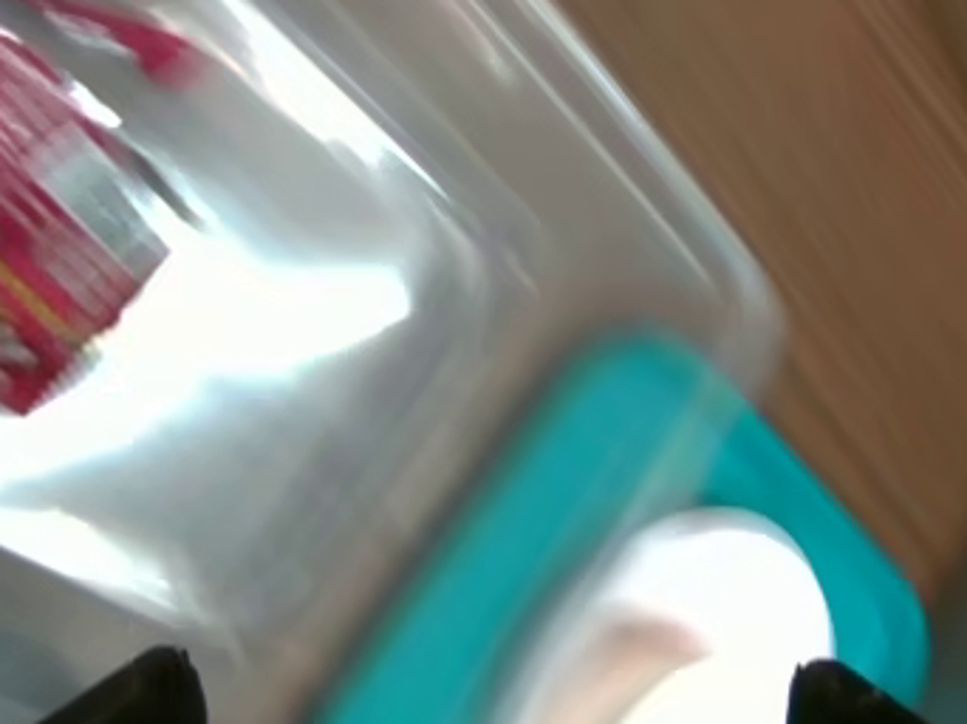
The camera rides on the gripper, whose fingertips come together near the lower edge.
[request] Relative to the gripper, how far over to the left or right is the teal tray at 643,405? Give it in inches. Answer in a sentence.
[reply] Taken left-right from the claw, the teal tray at 643,405 is located 2.3 inches right.
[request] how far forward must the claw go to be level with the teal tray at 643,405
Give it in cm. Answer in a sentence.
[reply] The approach-axis offset between the TCP and the teal tray at 643,405 is 25.2 centimeters.
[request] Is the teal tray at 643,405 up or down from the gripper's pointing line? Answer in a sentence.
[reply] In the end effector's frame, pointing straight at the teal tray at 643,405 requires the gripper to move down.
